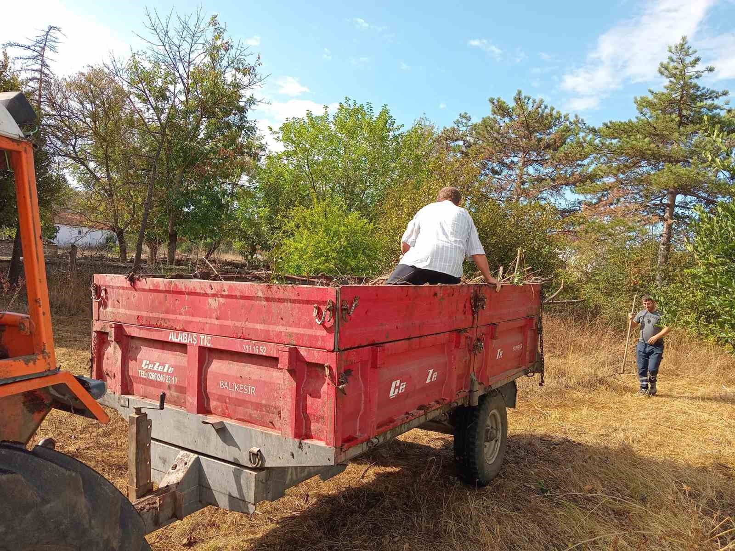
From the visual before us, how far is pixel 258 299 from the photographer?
8.91 feet

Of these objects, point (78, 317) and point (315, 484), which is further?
point (78, 317)

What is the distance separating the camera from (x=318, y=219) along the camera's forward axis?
9484 millimetres

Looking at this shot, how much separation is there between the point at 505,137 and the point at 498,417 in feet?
69.4

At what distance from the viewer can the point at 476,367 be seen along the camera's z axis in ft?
13.3

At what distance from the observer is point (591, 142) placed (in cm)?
1669

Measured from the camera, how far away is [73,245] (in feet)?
42.8

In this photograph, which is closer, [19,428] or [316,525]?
[19,428]

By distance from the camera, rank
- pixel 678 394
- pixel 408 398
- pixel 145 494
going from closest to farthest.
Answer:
pixel 145 494 → pixel 408 398 → pixel 678 394

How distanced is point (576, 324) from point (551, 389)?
5157 millimetres

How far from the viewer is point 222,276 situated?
441cm

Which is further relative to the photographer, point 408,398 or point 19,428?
point 408,398

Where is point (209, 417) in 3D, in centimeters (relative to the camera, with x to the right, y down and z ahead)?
(-89, 80, 284)

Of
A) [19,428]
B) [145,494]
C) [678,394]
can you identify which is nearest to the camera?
[19,428]

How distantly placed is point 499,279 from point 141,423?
4178 mm

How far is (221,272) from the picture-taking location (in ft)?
15.9

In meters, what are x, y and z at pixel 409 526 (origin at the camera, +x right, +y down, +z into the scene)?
(0.31, 1.88, 3.77)

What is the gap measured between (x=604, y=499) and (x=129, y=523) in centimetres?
391

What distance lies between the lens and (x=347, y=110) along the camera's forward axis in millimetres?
21047

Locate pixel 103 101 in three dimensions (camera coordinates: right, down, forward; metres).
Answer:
(-7.06, -4.66, 13.47)

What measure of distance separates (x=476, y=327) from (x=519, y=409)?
3.72 meters

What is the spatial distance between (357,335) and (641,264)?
43.1 ft

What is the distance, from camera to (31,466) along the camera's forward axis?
1870 mm
